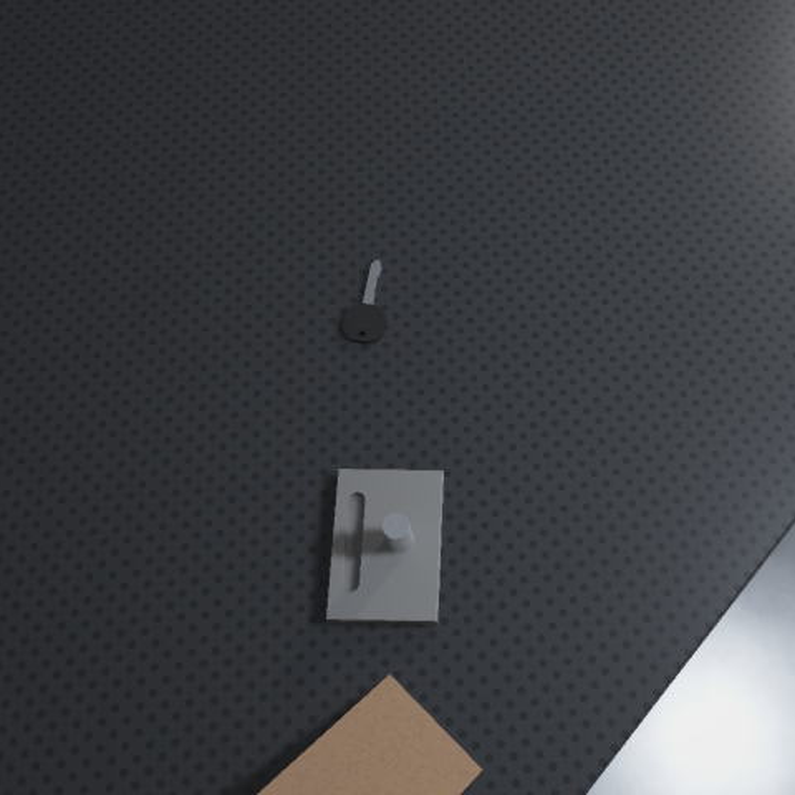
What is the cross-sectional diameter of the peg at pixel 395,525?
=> 13 mm
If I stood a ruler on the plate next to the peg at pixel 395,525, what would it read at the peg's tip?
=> 28 mm
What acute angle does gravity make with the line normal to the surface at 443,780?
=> 23 deg
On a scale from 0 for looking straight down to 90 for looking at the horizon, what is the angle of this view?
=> 23 deg
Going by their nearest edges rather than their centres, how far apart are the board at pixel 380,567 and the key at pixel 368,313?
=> 77 mm
